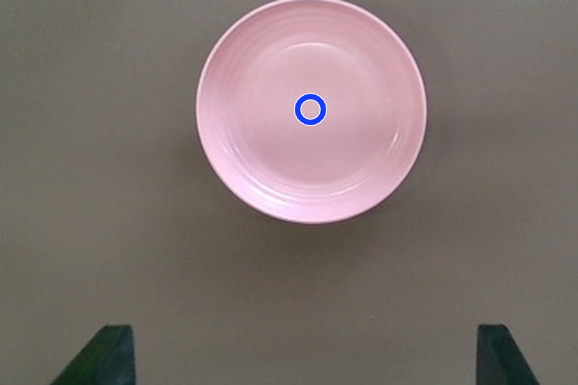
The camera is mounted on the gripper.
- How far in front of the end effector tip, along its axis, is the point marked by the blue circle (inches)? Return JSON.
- {"value_in": 14.2}
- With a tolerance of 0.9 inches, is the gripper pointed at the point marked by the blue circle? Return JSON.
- {"value": false}
